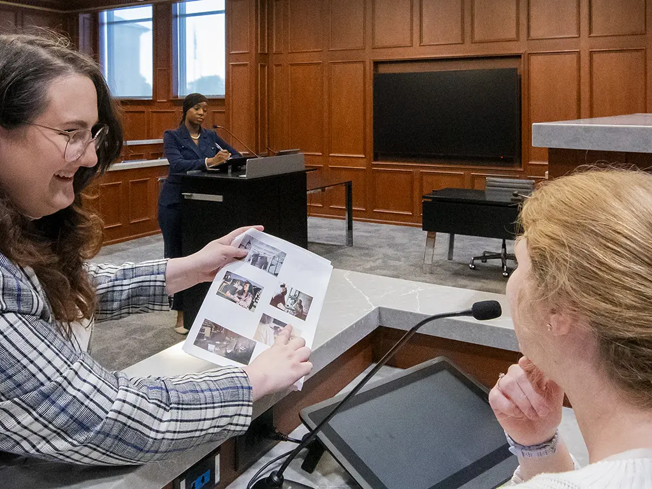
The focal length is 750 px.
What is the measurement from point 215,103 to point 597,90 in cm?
463

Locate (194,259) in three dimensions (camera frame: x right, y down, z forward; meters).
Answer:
(-0.25, 0.03, 1.43)

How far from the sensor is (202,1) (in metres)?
9.59

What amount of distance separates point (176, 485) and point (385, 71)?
8077 millimetres

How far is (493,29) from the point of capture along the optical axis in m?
8.04

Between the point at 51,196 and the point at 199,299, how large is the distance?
337 centimetres

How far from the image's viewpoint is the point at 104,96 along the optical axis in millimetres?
1143

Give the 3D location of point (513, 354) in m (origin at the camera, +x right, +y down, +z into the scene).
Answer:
(0.40, 0.23, 1.61)

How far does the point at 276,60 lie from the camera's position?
9296 millimetres

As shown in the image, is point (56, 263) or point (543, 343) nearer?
point (543, 343)

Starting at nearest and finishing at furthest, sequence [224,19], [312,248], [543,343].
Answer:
[543,343], [312,248], [224,19]

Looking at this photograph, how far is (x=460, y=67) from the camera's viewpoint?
8318 mm

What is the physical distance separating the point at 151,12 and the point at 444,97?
14.0ft

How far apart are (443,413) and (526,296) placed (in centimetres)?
61

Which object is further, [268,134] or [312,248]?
[268,134]

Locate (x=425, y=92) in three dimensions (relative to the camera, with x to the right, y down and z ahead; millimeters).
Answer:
(1105, -1693, 8398)

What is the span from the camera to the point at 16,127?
0.97m

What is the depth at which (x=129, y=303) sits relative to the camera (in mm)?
1442

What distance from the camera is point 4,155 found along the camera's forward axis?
98 centimetres

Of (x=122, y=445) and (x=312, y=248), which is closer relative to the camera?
(x=122, y=445)

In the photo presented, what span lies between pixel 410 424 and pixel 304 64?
8.25 m

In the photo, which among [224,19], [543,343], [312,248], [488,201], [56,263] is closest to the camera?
[543,343]

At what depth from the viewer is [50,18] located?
1023 cm
